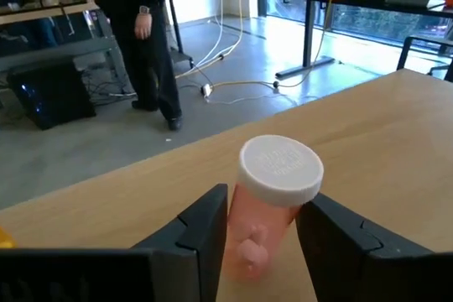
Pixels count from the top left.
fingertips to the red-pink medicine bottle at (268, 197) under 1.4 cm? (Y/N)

N

